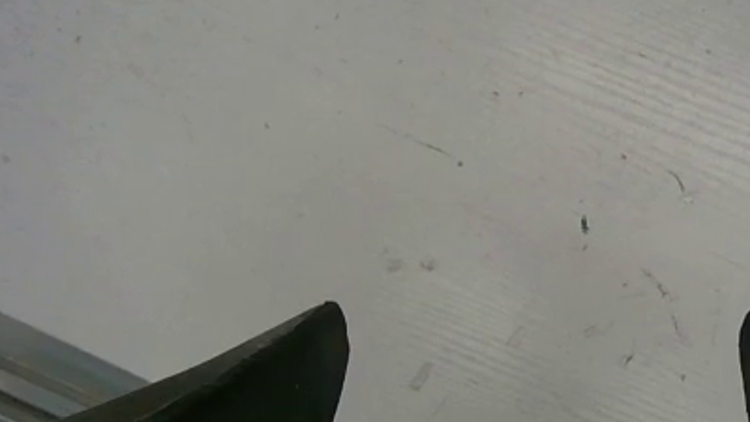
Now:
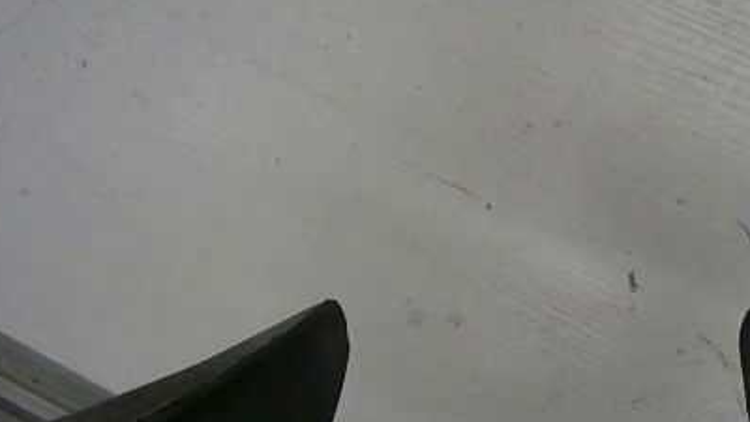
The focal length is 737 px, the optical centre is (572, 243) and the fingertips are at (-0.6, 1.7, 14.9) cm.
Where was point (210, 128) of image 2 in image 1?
[202, 98]
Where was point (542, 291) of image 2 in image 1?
[506, 236]
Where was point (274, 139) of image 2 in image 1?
[265, 107]
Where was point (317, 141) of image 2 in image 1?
[305, 109]
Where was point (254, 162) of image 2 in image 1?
[244, 128]
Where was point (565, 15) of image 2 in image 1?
[527, 3]
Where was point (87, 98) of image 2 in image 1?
[79, 70]
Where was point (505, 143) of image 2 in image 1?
[475, 109]
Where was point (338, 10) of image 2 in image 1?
out of view
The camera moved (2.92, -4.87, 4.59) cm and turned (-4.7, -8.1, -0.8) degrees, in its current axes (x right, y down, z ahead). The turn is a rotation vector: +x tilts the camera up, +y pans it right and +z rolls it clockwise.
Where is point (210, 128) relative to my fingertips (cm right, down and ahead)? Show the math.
In image 1: (202, 98)
Lens distortion: small
Corrected for the turn = (202, 98) rotated by (4.7, 8.1, 0.8) degrees = (321, 40)
Parallax in x = 321 - 210 = 111 px
Pixels from centre = 321 - 572 = -251 px
Depth = (focal length * move right - pixels from centre * move ahead) / parallax = (737 * 2.92 - (-251) * 4.59) / 111 = (2152.04 - (-1152.09)) / 111 = 3304.13 / 111 = 29.8 cm
Right of the camera = (x - centre x) * depth / focal length = (210 - 572) * 29.8 / 737 = -14.6 cm
Down from the camera = (y - centre y) * depth / focal length = (128 - 243) * 29.8 / 737 = -4.6 cm
Offset = (right, down, depth) - fingertips = (-14.6, -4.6, 29.8) - (-0.6, 1.7, 14.9) = (-14.0, -6.3, 14.9) cm
Is that point where the fingertips would close? no
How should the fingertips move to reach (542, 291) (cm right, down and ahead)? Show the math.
In image 1: (506, 236)
Lens distortion: small
Corrected for the turn = (506, 236) rotated by (4.7, 8.1, 0.8) degrees = (611, 175)
Parallax in y = 175 - 291 = -116 px
Pixels from centre = 175 - 243 = -68 px
Depth = (focal length * move down - pixels from centre * move ahead) / parallax = (737 * (-4.87) - (-68) * 4.59) / (-116) = (-3589.19 - (-312.12)) / (-116) = -3277.07 / (-116) = 28.3 cm
Right of the camera = (x - centre x) * depth / focal length = (542 - 572) * 28.3 / 737 = -1.2 cm
Down from the camera = (y - centre y) * depth / focal length = (291 - 243) * 28.3 / 737 = 1.8 cm
Offset = (right, down, depth) - fingertips = (-1.2, 1.8, 28.3) - (-0.6, 1.7, 14.9) = (-0.6, 0.1, 13.4) cm
Is that point where the fingertips would close? no
